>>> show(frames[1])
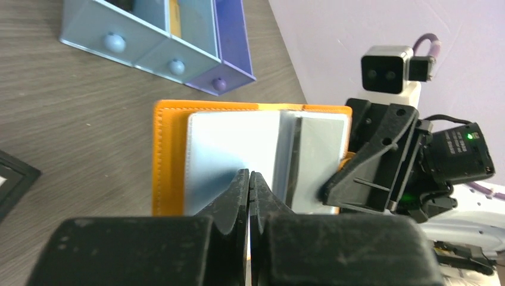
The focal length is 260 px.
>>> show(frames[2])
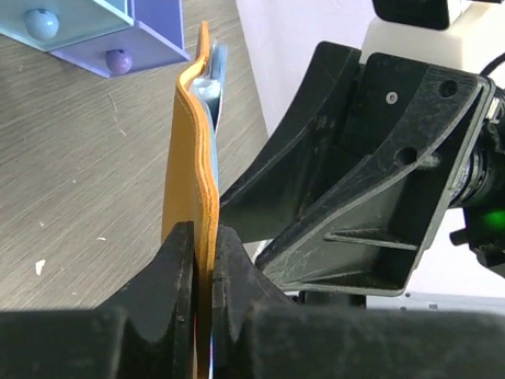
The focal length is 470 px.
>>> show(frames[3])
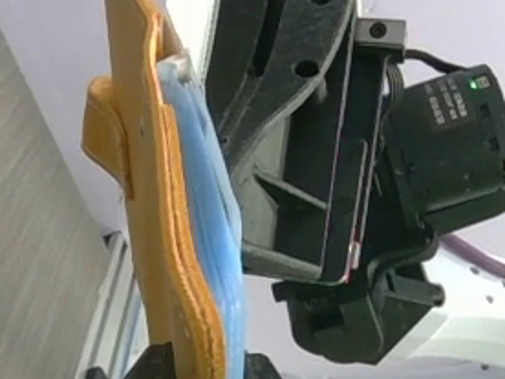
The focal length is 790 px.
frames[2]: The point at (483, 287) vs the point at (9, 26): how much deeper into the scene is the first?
The point at (483, 287) is 20.3 inches farther back.
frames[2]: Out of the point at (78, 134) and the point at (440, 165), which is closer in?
Should be the point at (440, 165).
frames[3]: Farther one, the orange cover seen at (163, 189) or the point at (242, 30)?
the point at (242, 30)
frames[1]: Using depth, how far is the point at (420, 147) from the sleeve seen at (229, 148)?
About 9.7 inches.
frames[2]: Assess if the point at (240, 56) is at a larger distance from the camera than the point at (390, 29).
yep
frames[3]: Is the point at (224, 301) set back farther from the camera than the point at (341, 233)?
nope
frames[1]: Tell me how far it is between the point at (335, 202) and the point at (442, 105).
Just about 23.6 inches.
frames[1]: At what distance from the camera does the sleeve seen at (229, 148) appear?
The depth is 5.3 inches.
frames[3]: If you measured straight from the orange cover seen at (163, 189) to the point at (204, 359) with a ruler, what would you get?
Around 1.1 inches, point to point.
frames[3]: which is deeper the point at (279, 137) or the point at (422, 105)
The point at (422, 105) sits farther back.
